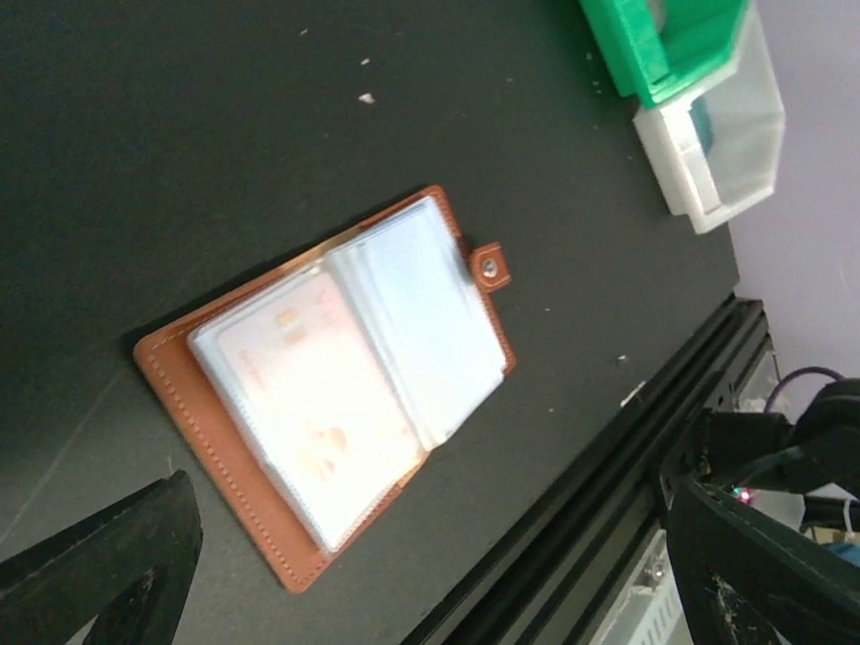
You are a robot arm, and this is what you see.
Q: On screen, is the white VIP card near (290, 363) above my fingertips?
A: yes
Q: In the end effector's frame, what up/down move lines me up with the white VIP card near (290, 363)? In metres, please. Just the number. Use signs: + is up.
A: -0.021
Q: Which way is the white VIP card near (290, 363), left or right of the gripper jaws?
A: left
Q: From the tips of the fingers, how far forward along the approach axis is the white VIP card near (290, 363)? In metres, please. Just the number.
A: 0.090
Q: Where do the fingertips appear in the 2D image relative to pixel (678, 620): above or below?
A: above
